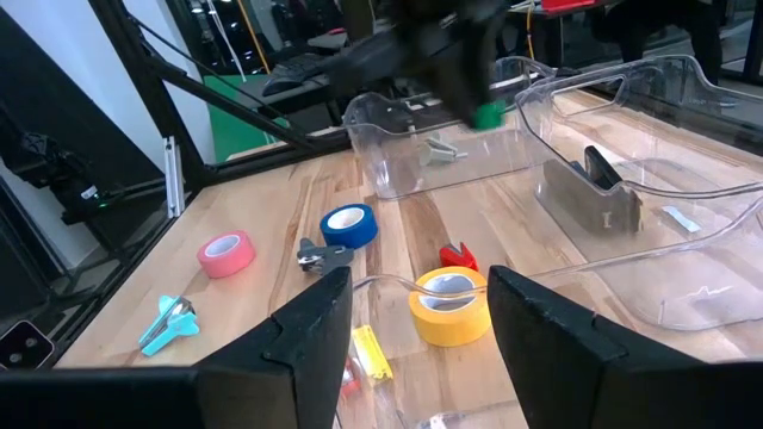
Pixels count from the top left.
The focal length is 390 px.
<question>where is the teal staple remover relative to the camera? answer as x, y, z in cm, using x forward, y left, z up.</question>
<answer>35.6, 20.0, -10.0</answer>
